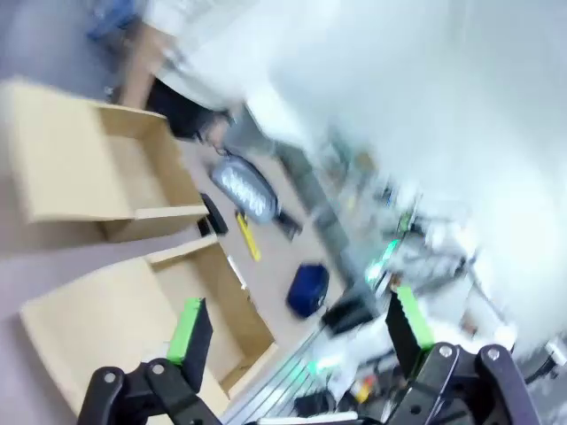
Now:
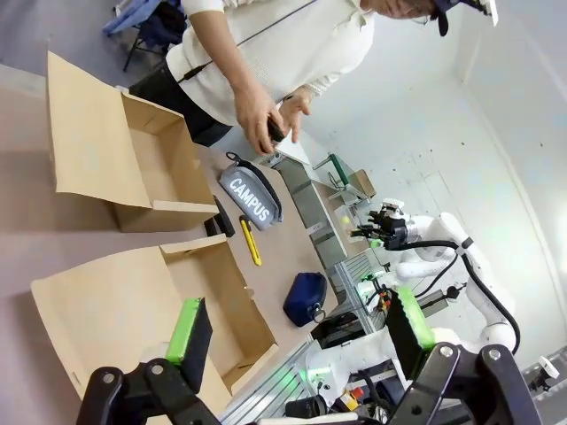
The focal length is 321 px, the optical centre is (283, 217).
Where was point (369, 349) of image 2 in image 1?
[376, 340]
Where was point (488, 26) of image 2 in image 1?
out of view
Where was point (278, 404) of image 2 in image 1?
[287, 399]
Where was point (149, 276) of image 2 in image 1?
[136, 288]
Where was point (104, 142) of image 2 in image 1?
[81, 156]
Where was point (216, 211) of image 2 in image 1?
[204, 211]
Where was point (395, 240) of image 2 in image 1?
moved
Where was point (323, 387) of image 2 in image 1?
[332, 380]
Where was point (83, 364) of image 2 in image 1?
[76, 381]
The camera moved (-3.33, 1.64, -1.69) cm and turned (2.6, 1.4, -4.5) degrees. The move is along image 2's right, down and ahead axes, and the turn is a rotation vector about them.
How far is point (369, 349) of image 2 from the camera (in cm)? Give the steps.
Same point in image 1: (376, 340)
Lens distortion: too large to triangulate
Depth by eye ~ 92.2 cm
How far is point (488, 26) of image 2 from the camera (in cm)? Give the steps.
Same point in image 1: out of view, so can't triangulate
Depth by eye ~ 210.8 cm
